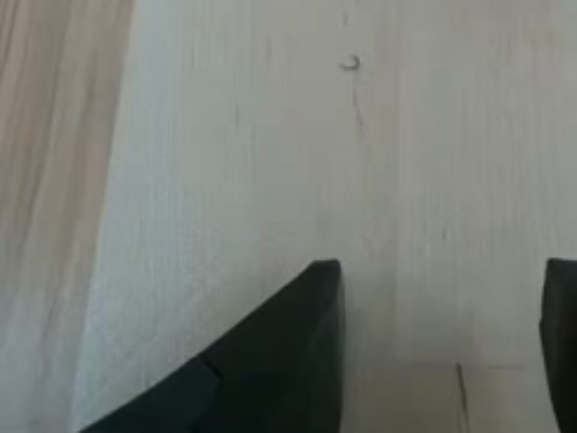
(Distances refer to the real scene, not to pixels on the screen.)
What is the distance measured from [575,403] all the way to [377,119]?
6.0 cm

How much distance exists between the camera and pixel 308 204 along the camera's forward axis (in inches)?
4.97

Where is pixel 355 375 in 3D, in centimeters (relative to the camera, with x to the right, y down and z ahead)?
(1.1, 2.4, 12.0)

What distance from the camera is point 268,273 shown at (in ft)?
0.40

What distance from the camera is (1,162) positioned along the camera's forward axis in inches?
4.87

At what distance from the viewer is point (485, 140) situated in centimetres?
13.1

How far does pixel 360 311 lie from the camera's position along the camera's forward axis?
123mm

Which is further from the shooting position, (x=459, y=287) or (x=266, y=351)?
(x=459, y=287)

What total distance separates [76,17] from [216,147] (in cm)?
3.3

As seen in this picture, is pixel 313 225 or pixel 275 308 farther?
pixel 313 225

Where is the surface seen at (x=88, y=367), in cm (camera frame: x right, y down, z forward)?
(-2.9, 2.2, 11.8)

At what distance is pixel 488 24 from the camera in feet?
0.45

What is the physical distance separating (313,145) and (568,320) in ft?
0.18

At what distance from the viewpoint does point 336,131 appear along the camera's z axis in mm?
129

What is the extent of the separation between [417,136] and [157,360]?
0.06m

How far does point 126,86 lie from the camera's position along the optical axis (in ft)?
0.42

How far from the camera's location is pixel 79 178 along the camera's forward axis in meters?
0.12

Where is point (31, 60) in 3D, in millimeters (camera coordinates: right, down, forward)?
(-41, -26, 128)

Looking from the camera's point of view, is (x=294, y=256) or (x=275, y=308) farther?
(x=294, y=256)

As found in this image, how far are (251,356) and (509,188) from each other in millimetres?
69

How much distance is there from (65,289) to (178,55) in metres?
0.04
